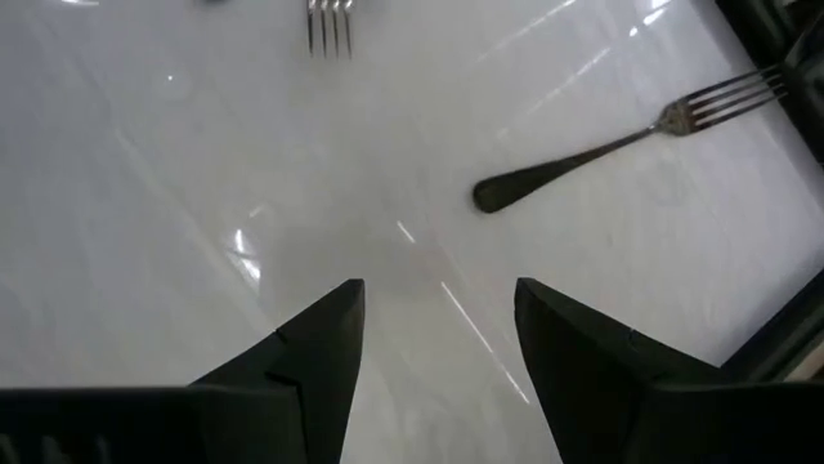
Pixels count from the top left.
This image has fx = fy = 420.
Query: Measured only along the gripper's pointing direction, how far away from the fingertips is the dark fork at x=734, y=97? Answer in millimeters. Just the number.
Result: 195
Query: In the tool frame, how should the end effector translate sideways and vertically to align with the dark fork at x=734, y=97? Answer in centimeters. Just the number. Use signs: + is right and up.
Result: [20.4, 4.1]
